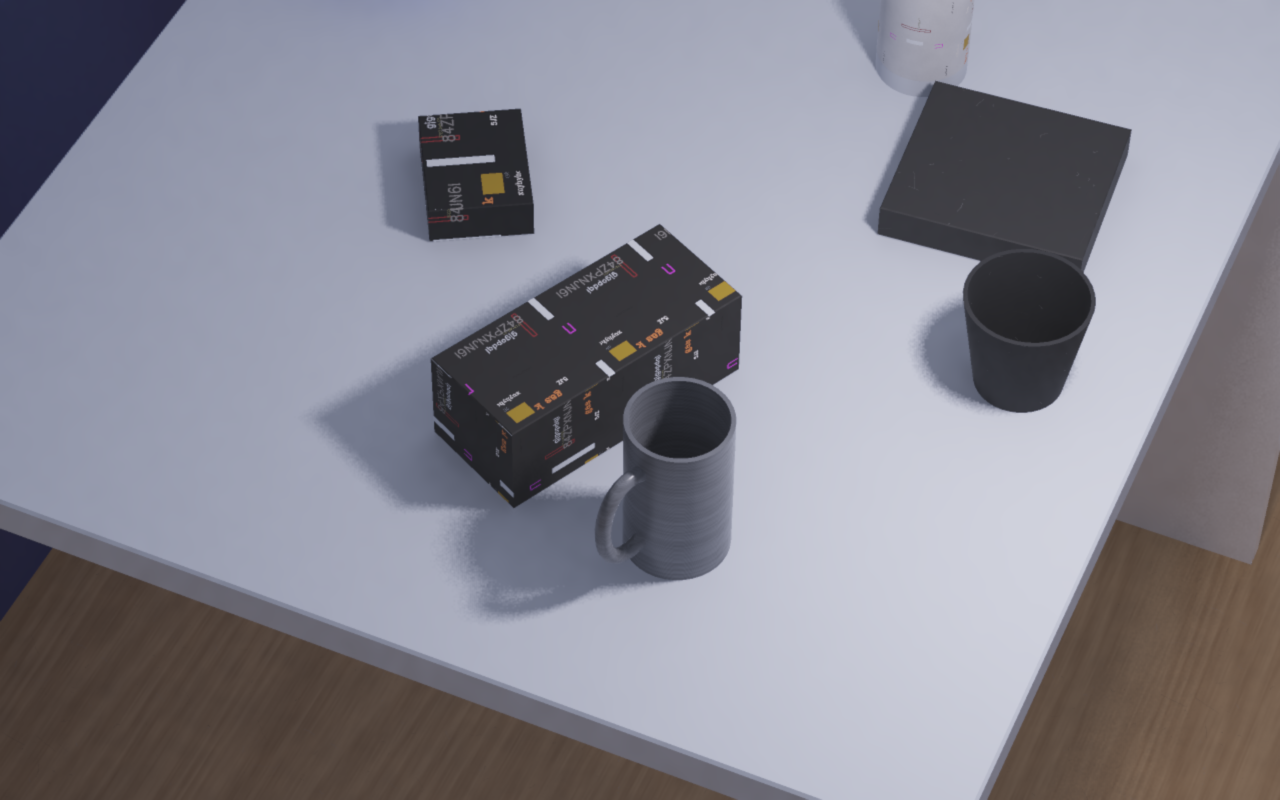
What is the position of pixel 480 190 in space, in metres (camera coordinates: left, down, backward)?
(0.106, -0.139, -2.369)

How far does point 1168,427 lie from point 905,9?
0.738 m

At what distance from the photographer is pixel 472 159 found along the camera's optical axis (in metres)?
2.388

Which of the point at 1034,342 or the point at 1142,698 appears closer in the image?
the point at 1034,342

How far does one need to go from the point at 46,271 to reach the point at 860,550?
0.577 m

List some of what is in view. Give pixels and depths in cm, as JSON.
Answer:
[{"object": "mug", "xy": [673, 481], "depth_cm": 212.1}]

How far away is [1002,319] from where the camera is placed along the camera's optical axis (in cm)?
230.2

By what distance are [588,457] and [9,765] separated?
0.913 meters

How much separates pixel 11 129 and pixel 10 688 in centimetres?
51.1

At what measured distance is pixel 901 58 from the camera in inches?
96.59

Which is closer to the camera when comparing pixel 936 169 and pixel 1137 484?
pixel 936 169

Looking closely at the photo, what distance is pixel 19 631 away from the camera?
306.2 centimetres

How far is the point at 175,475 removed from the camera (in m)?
2.243

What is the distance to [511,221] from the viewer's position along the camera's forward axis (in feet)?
7.783

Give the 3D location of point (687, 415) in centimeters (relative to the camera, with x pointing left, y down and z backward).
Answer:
(-2.9, 0.9, -217.3)

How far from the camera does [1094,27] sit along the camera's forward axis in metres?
2.523

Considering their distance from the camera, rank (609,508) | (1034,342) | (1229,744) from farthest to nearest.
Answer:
(1229,744) > (1034,342) > (609,508)

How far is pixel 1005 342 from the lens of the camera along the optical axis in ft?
7.286
